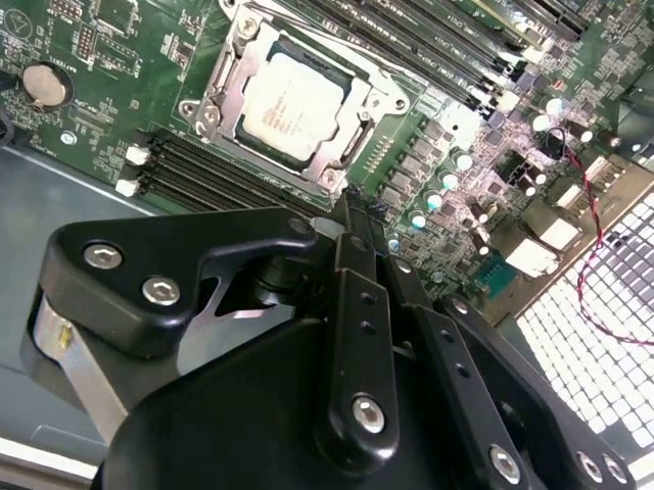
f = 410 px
What is the range offset of the point at <342, 48> behind the point at <323, 410> (centimetres)? Round it.
Answer: 13
What is the range offset of the point at <515, 150> behind the point at <280, 335> (centimetres)? Round it.
Answer: 14
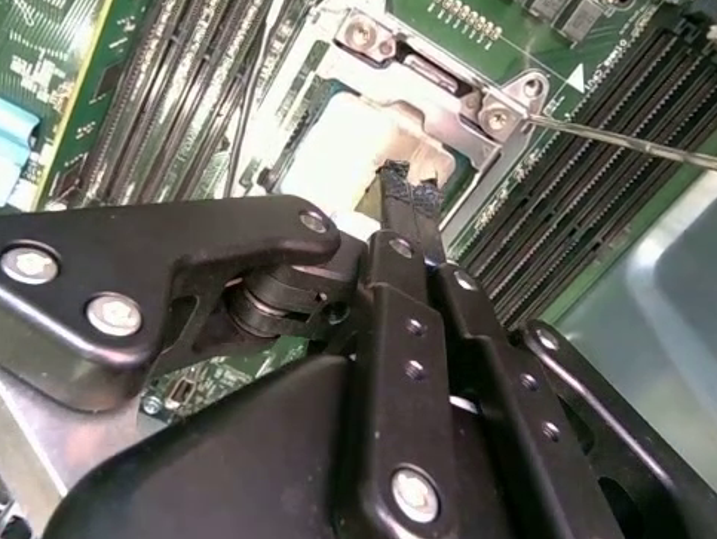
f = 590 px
What is the range offset of the point at <267, 204> behind the point at <293, 481> (centimetres)? Round it.
Answer: 4
What is the range offset of the point at <319, 201> behind the point at <3, 235> (centimetres)? Round it.
Answer: 11
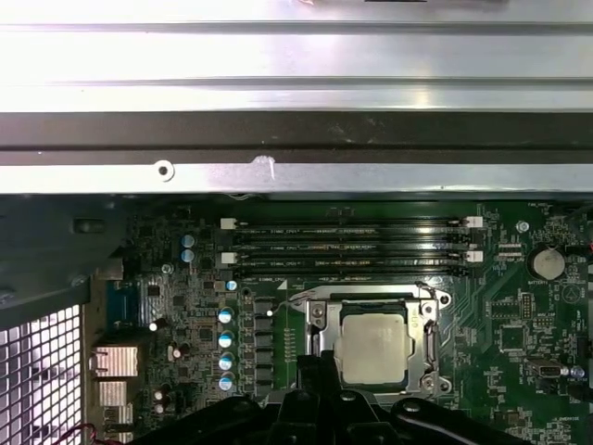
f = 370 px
What is the range offset of the point at <296, 333> behind the point at <312, 425> (centimetres)? Round it.
Answer: 14
What is the range offset of the point at <549, 316> behind the point at <380, 186> (centimetres)? Round it.
Answer: 15
